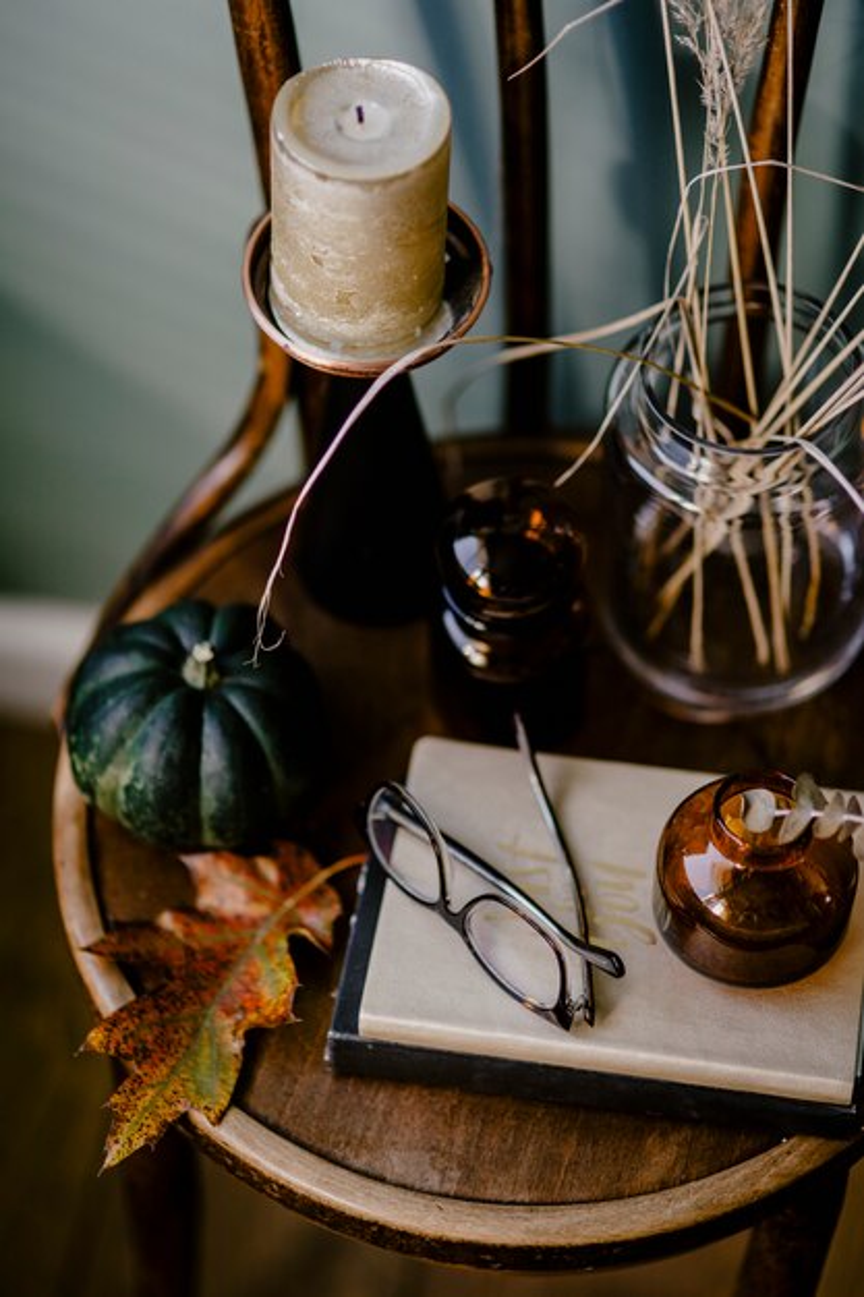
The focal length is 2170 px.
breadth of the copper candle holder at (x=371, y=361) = 0.095 meters
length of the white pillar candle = 0.108 meters
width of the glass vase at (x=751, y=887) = 0.083 meters
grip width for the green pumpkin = 0.110 meters
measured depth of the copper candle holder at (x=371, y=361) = 0.849 meters
